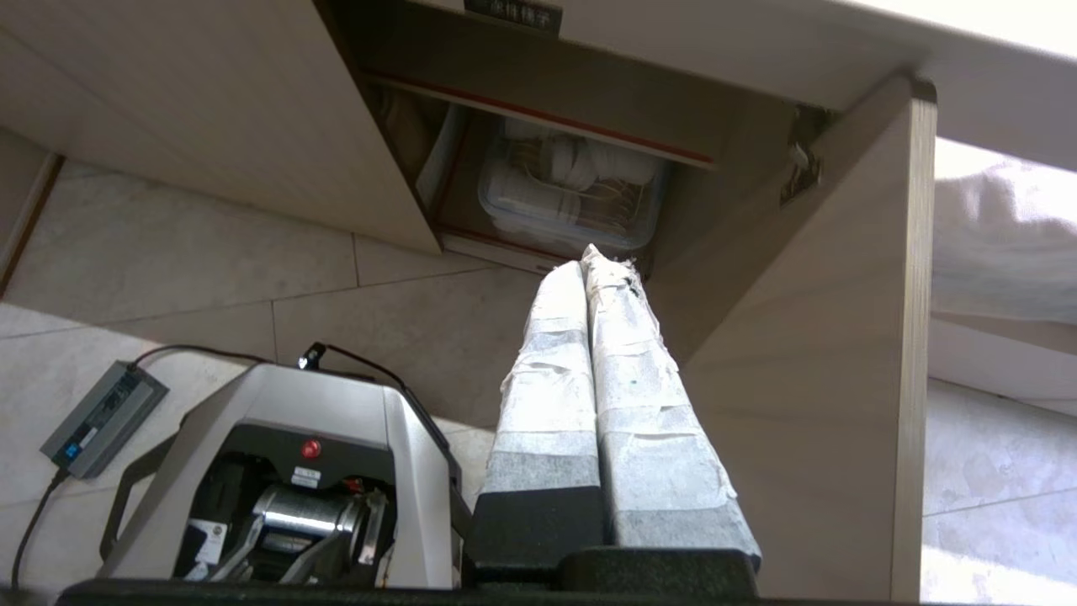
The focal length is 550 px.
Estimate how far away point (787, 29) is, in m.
0.314
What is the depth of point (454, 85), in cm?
72.2
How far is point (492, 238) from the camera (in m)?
1.104
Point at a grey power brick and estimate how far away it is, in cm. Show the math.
Location: (102, 417)
Edges: (81, 401), (127, 441)
Size in the image = √((127 − 81)² + (441 − 401)²) = 61 px
True size ≈ 11.3 cm
Distance from the camera = focal length × true size ÷ size in the image = 550 × 11.3 ÷ 61 = 101.9 cm
